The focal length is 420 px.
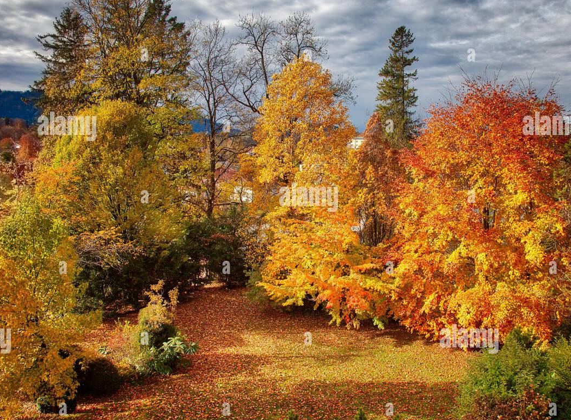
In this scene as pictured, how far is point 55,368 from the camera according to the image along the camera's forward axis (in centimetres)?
1036

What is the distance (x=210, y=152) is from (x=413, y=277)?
1809 cm

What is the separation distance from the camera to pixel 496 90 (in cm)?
1544

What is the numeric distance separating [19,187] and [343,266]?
14875 millimetres

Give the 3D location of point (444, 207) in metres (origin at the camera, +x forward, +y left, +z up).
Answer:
(15.16, -5.80, 0.08)

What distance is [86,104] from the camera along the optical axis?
26393 mm

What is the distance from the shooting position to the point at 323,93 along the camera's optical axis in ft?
70.1

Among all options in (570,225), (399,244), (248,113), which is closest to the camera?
(570,225)

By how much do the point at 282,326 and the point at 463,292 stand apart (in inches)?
347

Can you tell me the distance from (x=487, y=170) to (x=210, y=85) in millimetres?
20108

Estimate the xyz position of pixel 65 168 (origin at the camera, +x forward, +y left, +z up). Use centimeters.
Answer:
(1916, 961, 182)

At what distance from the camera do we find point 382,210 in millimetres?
18393

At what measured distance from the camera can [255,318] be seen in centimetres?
2123

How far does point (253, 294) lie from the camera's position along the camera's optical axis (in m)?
21.7

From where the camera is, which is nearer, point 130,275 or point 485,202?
point 485,202

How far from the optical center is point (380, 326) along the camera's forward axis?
58.9 feet

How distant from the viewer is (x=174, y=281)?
2354cm

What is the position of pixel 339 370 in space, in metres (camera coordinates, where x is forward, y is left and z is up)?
(14.66, -1.90, -5.66)

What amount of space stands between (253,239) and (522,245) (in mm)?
13068

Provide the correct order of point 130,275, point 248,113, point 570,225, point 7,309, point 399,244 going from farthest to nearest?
point 248,113
point 130,275
point 399,244
point 570,225
point 7,309

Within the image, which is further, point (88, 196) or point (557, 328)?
point (88, 196)

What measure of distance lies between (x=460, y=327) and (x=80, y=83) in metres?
25.5

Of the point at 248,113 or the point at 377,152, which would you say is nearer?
the point at 377,152
